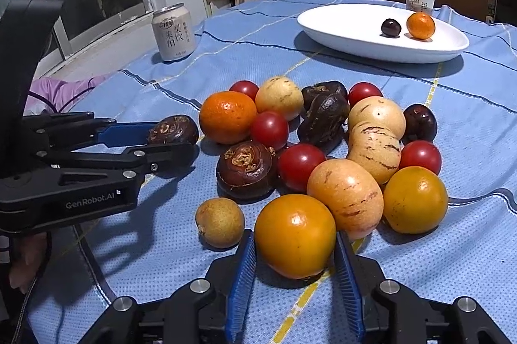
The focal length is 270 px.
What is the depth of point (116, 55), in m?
1.023
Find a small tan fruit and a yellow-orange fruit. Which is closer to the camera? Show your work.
Small tan fruit: pixel (220, 222), depth ≈ 12.9 cm
Yellow-orange fruit: pixel (294, 236), depth ≈ 10.6 cm
Depths: 10.6 < 12.9
Answer: yellow-orange fruit
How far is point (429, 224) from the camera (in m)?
0.122
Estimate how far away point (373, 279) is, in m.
0.082
